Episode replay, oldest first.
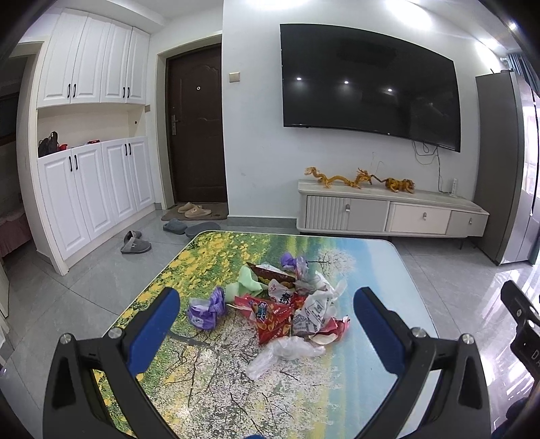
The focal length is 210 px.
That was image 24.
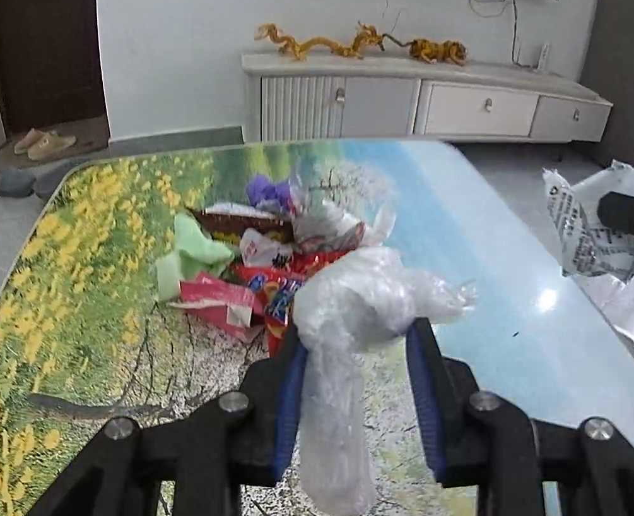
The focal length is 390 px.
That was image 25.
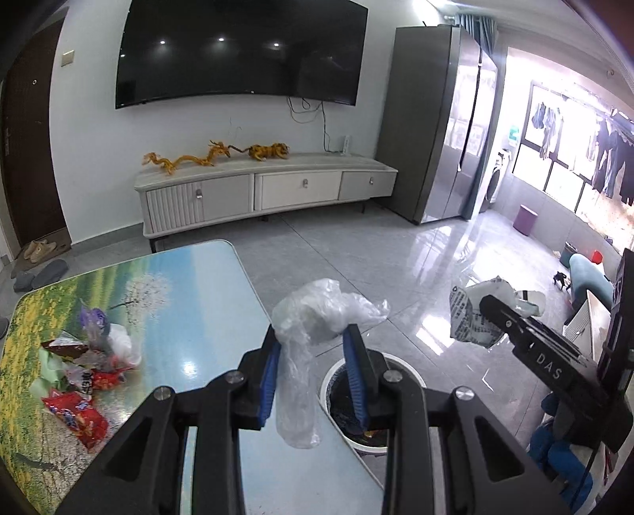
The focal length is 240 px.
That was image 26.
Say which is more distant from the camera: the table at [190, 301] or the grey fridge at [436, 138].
the grey fridge

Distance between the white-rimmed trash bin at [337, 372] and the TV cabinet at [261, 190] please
roughly 1.102 meters

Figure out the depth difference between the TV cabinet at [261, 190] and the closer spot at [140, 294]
roughly 0.972 meters

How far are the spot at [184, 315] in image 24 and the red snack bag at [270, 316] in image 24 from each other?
roughly 0.167 meters

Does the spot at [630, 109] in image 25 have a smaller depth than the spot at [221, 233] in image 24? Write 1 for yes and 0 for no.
0

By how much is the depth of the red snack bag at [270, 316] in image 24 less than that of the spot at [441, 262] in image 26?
1.201 meters

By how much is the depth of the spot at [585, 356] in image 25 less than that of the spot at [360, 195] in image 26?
1.481 meters

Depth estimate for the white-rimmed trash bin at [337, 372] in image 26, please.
roughly 0.504 meters

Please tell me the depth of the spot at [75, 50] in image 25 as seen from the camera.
roughly 1.628 meters

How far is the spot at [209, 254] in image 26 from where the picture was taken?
roughly 0.443 meters

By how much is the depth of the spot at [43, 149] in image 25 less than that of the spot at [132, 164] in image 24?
0.343 meters

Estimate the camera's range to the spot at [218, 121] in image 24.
roughly 2.053 meters

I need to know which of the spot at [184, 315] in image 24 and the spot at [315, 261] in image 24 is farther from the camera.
the spot at [315, 261] in image 24

